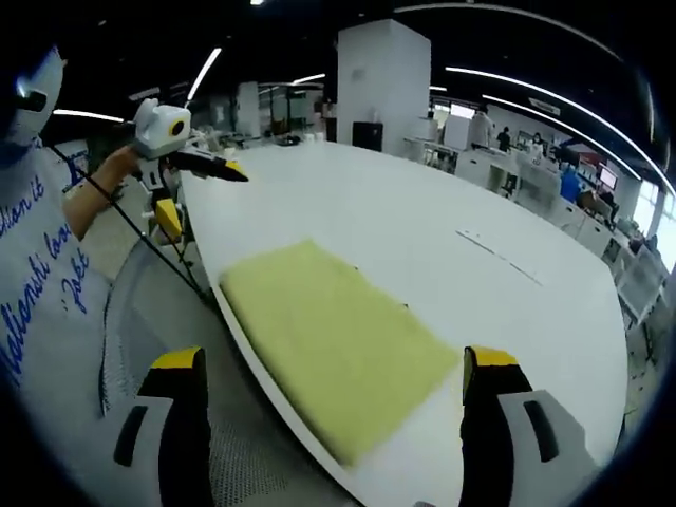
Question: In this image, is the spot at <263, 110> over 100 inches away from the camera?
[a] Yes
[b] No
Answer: [a]

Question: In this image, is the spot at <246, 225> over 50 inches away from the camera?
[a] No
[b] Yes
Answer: [a]

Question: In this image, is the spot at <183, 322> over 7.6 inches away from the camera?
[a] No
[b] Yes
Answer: [b]

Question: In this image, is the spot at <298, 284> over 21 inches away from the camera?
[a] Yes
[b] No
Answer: [b]

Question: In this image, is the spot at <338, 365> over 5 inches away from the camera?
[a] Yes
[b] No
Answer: [a]

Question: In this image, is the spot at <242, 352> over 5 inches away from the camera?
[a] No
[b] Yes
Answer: [b]

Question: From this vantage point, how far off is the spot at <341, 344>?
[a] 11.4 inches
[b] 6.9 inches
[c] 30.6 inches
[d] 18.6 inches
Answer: [a]

